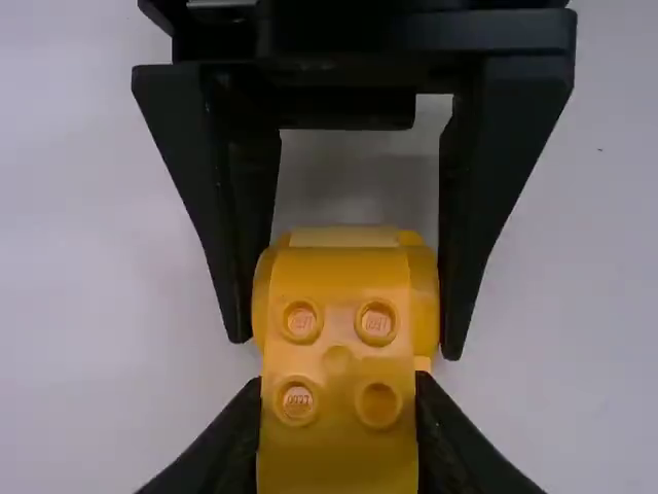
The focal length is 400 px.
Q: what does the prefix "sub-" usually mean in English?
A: It usually means under or below, as in "submarine".
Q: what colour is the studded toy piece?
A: It's yellow-orange.
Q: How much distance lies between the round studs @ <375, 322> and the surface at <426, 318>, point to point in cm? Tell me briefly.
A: Approximately 1.6 cm.
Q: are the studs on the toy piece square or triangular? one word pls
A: Round
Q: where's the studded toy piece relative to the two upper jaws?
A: between and just below them
